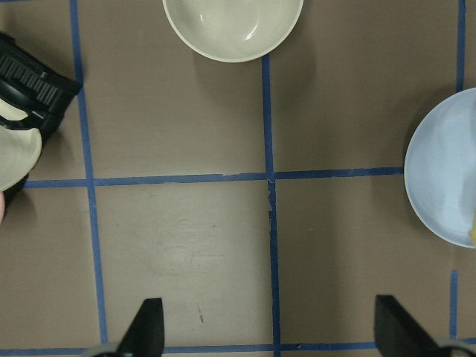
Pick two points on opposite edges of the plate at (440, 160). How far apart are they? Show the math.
True span ≈ 17.6 cm
Edge pixels: (439, 103), (439, 236)
Span in the image = 236 - 103 = 133 px
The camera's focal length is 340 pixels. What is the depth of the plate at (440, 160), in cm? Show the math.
Distance from the camera = focal length × true span / span in the image = 340 × 17.6 / 133 = 45.0 cm
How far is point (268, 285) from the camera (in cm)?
49.4
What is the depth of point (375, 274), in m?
0.496
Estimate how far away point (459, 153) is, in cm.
48.8
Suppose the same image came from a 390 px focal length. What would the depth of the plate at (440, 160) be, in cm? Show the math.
Distance from the camera = focal length × true span / span in the image = 390 × 17.6 / 133 = 51.6 cm
